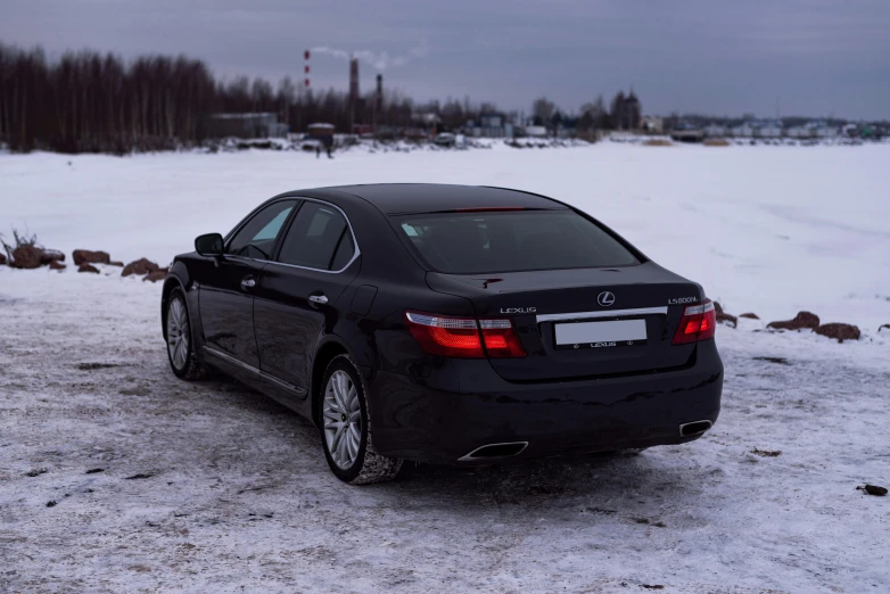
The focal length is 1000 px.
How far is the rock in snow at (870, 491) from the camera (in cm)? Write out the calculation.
Edge pixels: (856, 487), (888, 493)
Real size ≈ 17.0 cm
Apparent size = sqrt((888 - 856)^2 + (493 - 487)^2) = 33 px
Distance from the camera = focal length * real size / apparent size = 1000 * 17.0 / 33 = 515.2 cm
